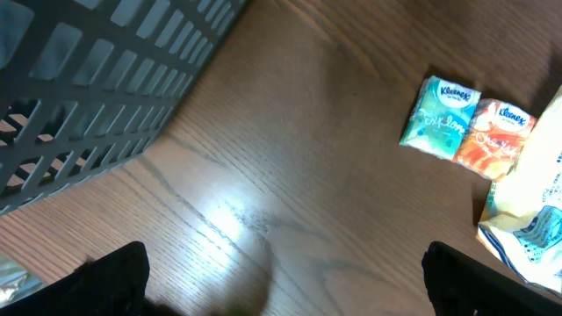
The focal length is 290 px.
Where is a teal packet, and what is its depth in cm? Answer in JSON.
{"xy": [448, 101], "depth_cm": 28.1}
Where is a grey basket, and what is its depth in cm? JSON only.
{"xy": [104, 58], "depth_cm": 15.2}
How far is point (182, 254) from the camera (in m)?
0.343
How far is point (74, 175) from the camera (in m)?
0.201
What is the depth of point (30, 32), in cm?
10.6
